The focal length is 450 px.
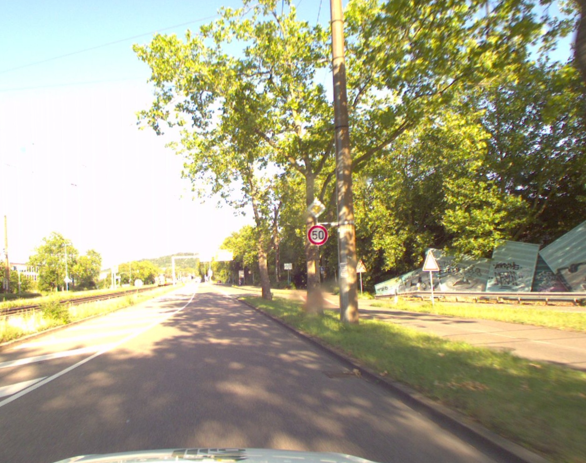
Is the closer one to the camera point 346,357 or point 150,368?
point 150,368

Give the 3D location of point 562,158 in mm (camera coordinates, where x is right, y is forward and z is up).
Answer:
(14156, 28550, 3733)

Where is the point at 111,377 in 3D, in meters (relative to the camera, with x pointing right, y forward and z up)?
(-2.86, 6.55, -2.27)

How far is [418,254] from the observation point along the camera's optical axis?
4117 centimetres

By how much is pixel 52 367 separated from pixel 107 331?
19.6ft

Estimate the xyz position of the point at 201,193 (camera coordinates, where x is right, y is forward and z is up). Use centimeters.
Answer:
(-571, 2718, 226)

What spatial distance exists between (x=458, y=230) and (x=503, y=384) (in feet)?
110

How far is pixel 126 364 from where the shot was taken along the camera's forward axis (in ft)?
25.3

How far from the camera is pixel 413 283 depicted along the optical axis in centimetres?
3640

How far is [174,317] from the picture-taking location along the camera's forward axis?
59.1 ft

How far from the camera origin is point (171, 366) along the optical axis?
761 centimetres

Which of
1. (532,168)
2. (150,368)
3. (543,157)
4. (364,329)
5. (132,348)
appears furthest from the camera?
(532,168)

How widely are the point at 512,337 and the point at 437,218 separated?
2523 cm

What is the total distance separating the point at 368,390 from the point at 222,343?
198 inches

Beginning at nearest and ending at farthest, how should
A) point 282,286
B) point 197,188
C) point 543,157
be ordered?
1. point 197,188
2. point 543,157
3. point 282,286

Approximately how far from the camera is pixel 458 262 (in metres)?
32.9

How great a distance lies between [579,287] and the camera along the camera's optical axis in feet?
92.1

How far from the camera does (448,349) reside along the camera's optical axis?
9.66 meters

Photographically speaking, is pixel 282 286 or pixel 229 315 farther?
pixel 282 286

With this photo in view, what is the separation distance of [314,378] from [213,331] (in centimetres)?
682

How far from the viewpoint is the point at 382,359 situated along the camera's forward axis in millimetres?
7443

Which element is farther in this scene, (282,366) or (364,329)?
(364,329)

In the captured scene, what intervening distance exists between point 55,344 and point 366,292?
113 ft
